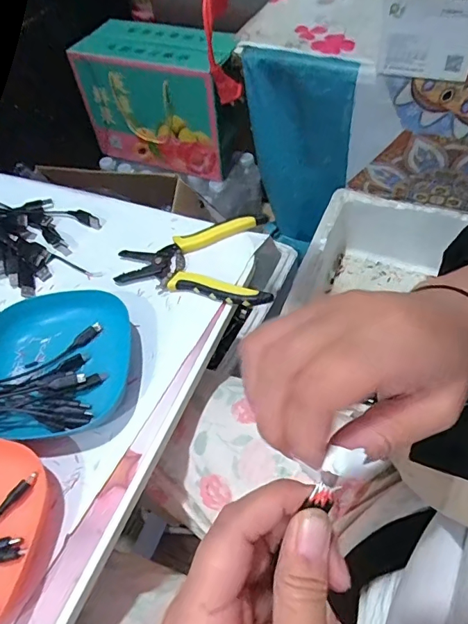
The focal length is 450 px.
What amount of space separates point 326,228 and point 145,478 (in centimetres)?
56.5

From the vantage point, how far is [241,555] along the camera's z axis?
174 mm

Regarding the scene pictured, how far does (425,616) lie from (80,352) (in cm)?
32.2

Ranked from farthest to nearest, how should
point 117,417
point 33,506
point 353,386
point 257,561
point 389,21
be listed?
point 389,21 > point 117,417 > point 33,506 > point 257,561 > point 353,386

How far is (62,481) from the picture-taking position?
351mm

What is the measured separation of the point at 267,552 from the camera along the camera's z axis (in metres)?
0.20

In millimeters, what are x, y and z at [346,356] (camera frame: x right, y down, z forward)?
(43, 17, 175)

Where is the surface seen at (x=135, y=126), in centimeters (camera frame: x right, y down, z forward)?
(-20.9, -39.1, 96.2)

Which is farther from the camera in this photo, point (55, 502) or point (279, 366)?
point (55, 502)

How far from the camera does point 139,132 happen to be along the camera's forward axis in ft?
3.17

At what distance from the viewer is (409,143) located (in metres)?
0.71

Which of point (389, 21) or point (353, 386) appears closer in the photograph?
point (353, 386)

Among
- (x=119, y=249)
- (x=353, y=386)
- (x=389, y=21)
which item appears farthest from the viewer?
(x=389, y=21)

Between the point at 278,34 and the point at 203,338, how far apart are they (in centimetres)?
54.8

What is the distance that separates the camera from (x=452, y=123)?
65.7 cm

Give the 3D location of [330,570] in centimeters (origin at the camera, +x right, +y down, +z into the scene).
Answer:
(3.9, 10.6, 18.6)

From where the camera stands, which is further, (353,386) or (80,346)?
(80,346)

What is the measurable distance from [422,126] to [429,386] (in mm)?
602

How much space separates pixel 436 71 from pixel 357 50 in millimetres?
128

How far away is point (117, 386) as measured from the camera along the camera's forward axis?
15.49 inches

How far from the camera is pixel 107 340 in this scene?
419 millimetres

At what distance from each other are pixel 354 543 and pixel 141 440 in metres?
0.18

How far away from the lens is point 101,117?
100.3 cm
